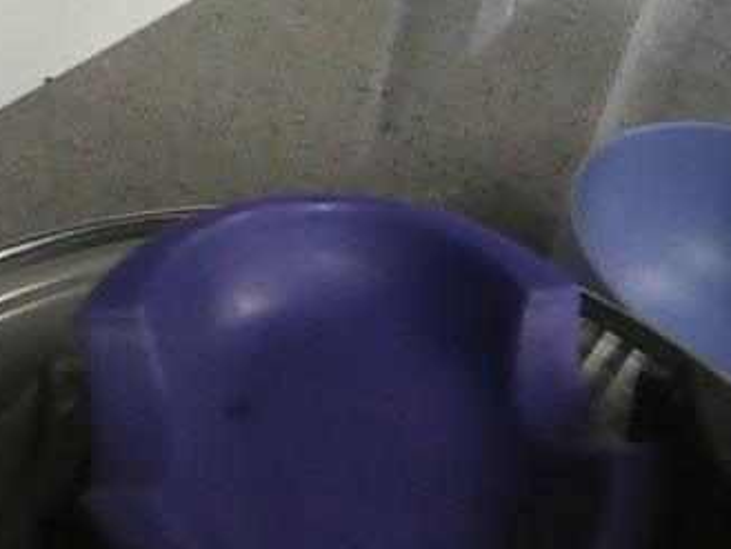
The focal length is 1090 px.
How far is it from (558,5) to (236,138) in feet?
0.793

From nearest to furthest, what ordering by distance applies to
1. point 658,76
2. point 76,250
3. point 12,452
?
1. point 12,452
2. point 76,250
3. point 658,76

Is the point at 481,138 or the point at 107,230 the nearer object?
the point at 107,230

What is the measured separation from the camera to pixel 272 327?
0.130 metres

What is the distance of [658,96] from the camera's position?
1.873 ft

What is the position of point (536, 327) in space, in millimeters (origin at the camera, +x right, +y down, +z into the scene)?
(19, 6, 125)

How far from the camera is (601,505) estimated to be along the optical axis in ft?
0.361

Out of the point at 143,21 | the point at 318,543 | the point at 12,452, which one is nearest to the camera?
the point at 12,452

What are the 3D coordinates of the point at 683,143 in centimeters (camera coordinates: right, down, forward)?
(12.6, -5.2, 43.2)

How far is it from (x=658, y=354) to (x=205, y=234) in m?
0.093

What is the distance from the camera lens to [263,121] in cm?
50.0

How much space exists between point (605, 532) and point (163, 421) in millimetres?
44

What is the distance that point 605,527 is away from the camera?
0.353 ft

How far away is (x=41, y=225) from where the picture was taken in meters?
0.426

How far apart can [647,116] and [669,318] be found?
0.534ft

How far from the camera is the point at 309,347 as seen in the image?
129mm

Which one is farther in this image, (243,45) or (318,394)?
(243,45)

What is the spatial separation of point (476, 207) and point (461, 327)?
0.353 m

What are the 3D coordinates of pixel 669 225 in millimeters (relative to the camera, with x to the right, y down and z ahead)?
(123, -20, 441)

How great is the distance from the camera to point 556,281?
128mm

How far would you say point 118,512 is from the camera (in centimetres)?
10.4

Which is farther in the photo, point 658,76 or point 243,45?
point 658,76

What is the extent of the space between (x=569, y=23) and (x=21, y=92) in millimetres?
307
